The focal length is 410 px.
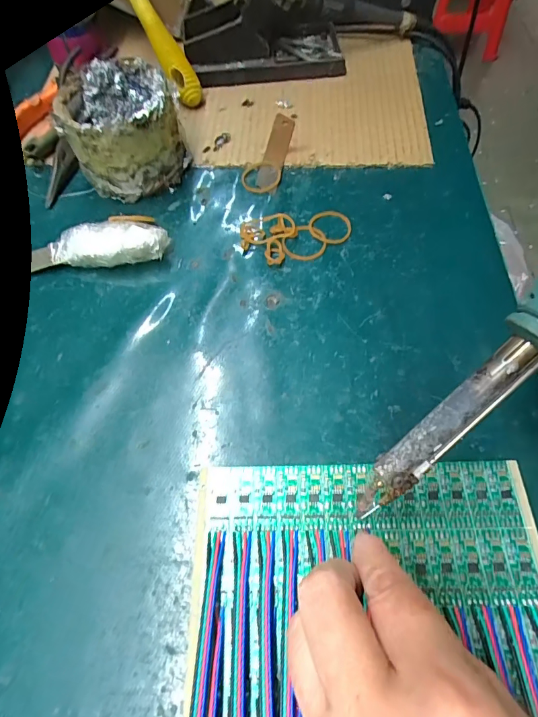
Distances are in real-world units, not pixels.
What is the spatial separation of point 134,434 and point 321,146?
0.889ft

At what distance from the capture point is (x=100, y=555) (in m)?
0.20

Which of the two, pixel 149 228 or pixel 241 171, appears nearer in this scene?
pixel 149 228

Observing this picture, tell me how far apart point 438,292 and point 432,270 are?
0.068ft

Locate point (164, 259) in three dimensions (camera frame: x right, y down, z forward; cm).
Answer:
(-7.5, -7.1, 29.6)

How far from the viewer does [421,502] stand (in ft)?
0.68

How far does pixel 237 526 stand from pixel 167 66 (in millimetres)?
375

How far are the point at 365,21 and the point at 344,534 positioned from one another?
1.552ft

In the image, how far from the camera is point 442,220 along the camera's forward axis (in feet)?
1.00

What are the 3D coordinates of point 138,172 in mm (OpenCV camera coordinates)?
(-99, -141, 312)

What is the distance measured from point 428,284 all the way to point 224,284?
0.14 meters

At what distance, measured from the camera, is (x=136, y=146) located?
0.960 ft

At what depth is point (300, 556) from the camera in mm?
199

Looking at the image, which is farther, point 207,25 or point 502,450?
point 207,25

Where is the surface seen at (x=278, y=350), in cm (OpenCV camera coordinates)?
(0.6, -0.5, 25.8)

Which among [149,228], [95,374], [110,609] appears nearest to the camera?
[110,609]

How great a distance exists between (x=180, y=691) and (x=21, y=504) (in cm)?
12.0

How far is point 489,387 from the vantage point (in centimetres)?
17.0

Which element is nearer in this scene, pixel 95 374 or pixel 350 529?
pixel 350 529

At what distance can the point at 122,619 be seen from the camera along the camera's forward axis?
0.19 m

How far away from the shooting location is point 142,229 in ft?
0.93

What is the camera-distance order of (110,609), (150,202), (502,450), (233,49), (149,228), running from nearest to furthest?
(110,609), (502,450), (149,228), (150,202), (233,49)

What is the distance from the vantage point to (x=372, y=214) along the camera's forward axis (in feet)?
1.02
